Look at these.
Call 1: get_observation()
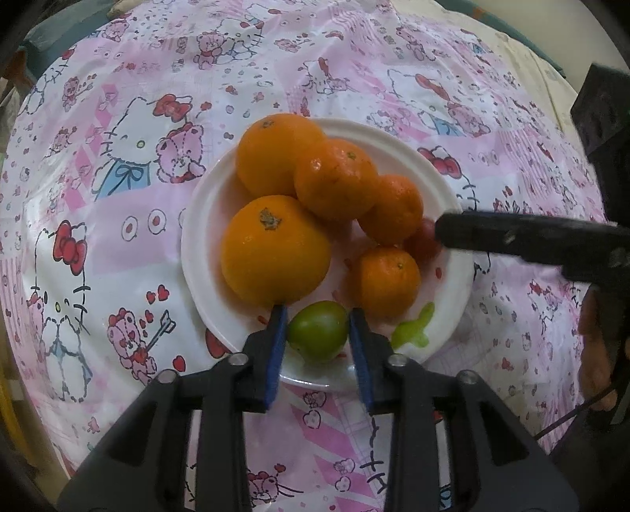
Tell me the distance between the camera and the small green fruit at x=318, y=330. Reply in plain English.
Along the camera's viewing axis, the small green fruit at x=318, y=330 is 0.107 m out.
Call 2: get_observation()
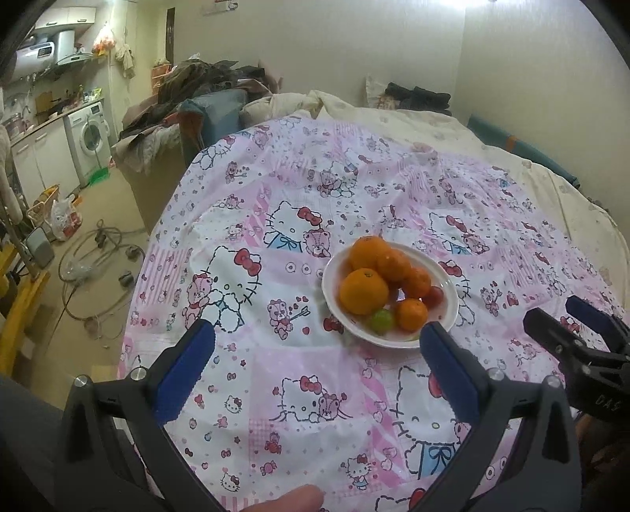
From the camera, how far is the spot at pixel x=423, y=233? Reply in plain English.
The spot at pixel x=423, y=233 appears at a camera distance of 0.453 m.
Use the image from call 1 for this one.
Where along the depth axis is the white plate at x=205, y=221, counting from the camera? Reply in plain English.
Along the camera's viewing axis, the white plate at x=205, y=221 is 0.142 m out.
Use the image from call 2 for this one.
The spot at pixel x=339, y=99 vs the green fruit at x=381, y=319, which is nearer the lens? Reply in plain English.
Of the spot at pixel x=339, y=99 and the green fruit at x=381, y=319, nearest the camera position is the green fruit at x=381, y=319.
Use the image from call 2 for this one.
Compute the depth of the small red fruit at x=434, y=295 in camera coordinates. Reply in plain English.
From the lens, the small red fruit at x=434, y=295 is about 0.308 m away.
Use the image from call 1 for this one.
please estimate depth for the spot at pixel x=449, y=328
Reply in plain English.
The image puts the spot at pixel x=449, y=328 at a depth of 0.128 m.
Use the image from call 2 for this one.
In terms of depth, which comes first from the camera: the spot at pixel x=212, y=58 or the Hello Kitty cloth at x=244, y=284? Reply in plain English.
For the spot at pixel x=212, y=58 versus the Hello Kitty cloth at x=244, y=284, closer to the camera is the Hello Kitty cloth at x=244, y=284.
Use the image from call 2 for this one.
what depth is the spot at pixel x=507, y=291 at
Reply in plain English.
The spot at pixel x=507, y=291 appears at a camera distance of 0.330 m.
